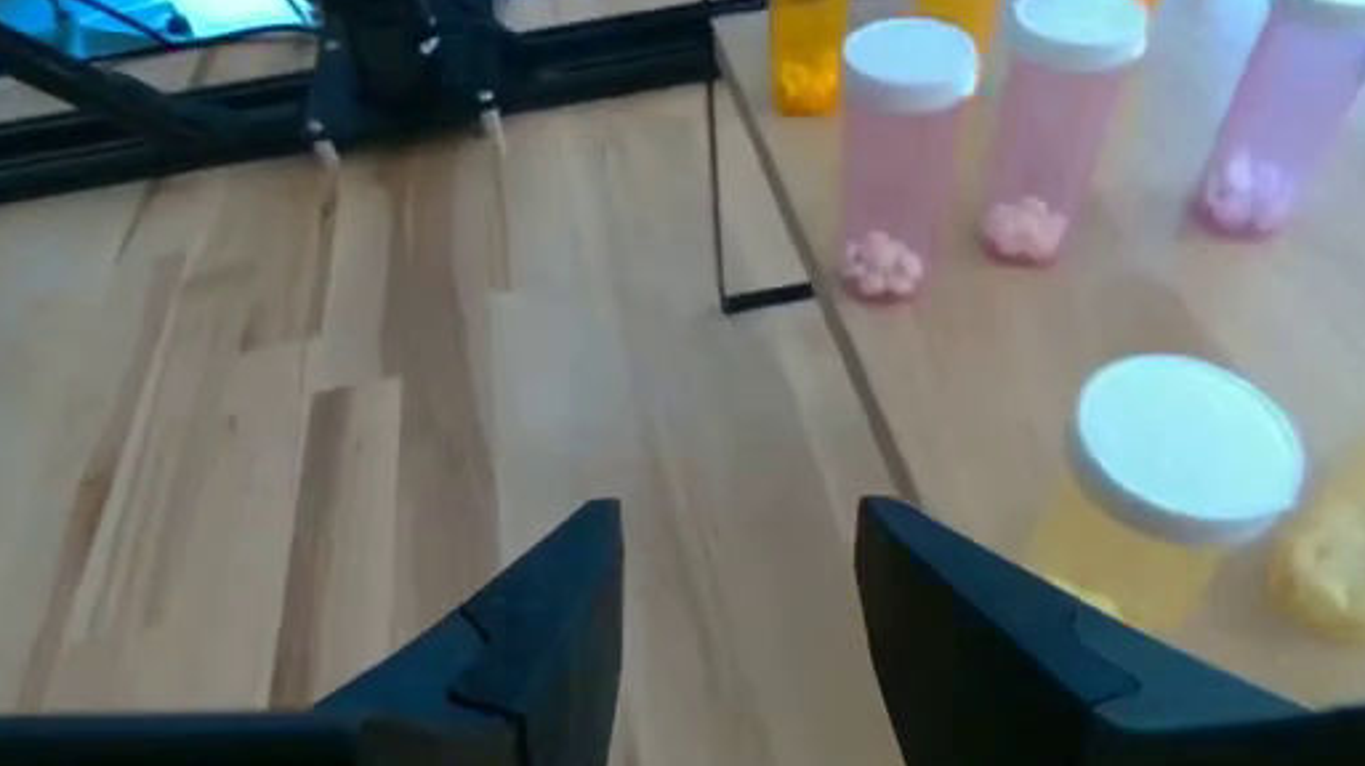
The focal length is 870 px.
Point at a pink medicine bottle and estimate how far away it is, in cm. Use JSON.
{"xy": [1342, 1], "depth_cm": 17.4}
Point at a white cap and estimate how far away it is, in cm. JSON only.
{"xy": [1182, 440], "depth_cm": 10.8}
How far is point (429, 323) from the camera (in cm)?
44.1
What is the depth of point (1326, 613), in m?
0.149
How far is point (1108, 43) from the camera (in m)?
0.171
